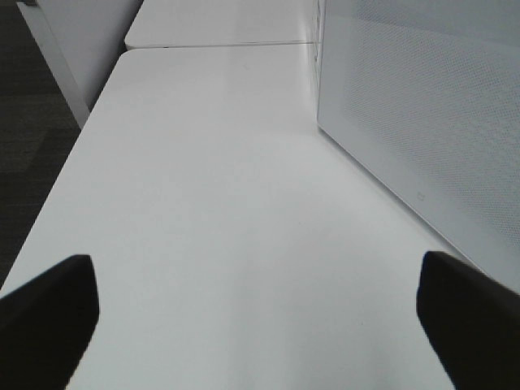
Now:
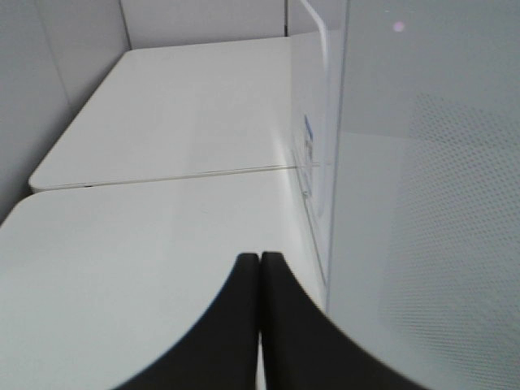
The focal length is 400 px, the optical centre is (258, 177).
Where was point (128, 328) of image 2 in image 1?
[201, 126]
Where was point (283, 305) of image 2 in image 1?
on the gripper
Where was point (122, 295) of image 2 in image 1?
[196, 111]
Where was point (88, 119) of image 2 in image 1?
out of view
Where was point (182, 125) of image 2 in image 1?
[230, 6]
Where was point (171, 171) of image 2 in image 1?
[223, 41]
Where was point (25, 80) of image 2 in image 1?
out of view
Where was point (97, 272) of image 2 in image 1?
[179, 98]
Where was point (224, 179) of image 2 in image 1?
[261, 49]
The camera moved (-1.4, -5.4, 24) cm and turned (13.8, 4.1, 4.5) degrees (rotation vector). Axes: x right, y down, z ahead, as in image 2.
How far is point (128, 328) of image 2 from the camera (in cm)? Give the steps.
Same point in image 1: (201, 126)
Lens distortion: small
With the camera's turn undone = (201, 126) rotated by (-13.8, -4.1, -4.5) degrees = (171, 229)
Parallax in y = 229 - 328 = -99 px
Pixels from centre = 229 - 177 = 52 px
Depth = (focal length * move down - pixels from centre * move ahead) / parallax = (400 * (-5.4) - 52 * 24) / (-99) = (-2160 - 1248) / (-99) = -3408 / (-99) = 34.4 cm
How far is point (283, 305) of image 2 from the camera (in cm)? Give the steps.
Same point in image 1: it moves with the camera, so can't triangulate
Depth by eye ~ 8.7 cm
